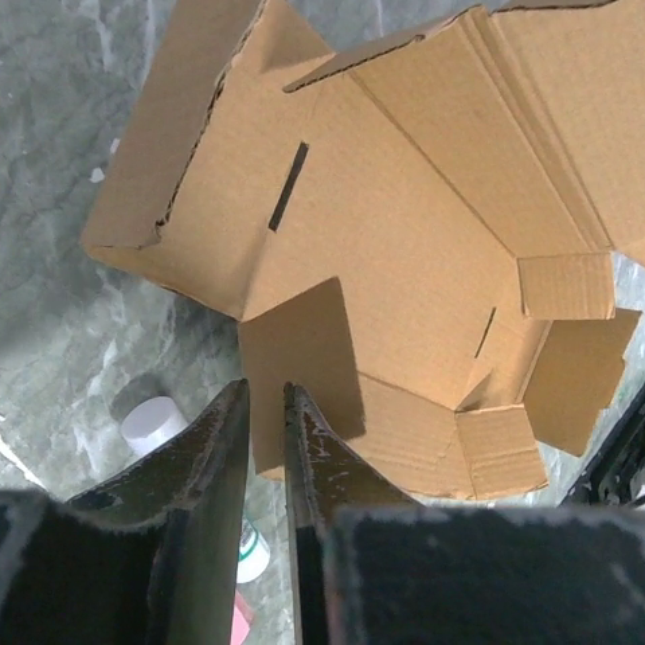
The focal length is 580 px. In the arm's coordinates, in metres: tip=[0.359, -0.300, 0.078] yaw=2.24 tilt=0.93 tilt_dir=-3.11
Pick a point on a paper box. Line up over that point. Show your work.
Paper box: at (389, 194)
Where the gripper would land: (158, 350)
Error right in the image ≈ 0.084 m
Error up in the image ≈ 0.053 m
Image right, in the arm's axes = (cos(yaw), sin(yaw)) = (cos(2.24), sin(2.24)) = (-0.620, 0.784)
Image up, in the arm's axes = (-sin(yaw), cos(yaw)) = (-0.784, -0.620)
Move = error right * image right + error up * image up = 0.084 * (-0.620, 0.784) + 0.053 * (-0.784, -0.620) = (-0.094, 0.033) m
Target = tip + move = (0.359, -0.300) + (-0.094, 0.033) = (0.265, -0.267) m
Length of the move = sqrt((-0.094)^2 + 0.033^2) = 0.100 m
Lined up to begin with (within 0.02 m)? 0.100 >= 0.02, so no
